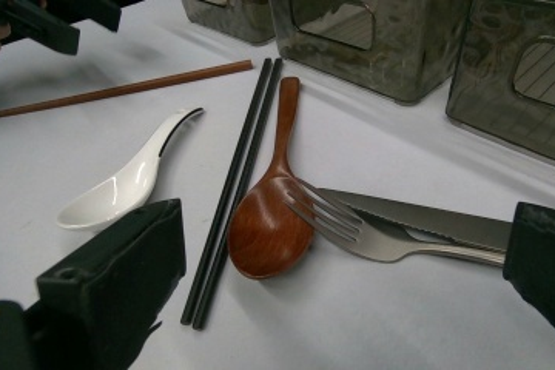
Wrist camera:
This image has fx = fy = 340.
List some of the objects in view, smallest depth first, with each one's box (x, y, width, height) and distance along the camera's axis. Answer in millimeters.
- silver table knife: [321, 188, 192, 65], 150 mm
- brown wooden spoon: [228, 77, 85, 202], 157 mm
- black chopstick: [180, 59, 98, 266], 157 mm
- silver metal fork: [285, 179, 219, 88], 162 mm
- white ceramic spoon: [57, 108, 147, 123], 198 mm
- transparent gray plastic bin: [271, 0, 199, 105], 214 mm

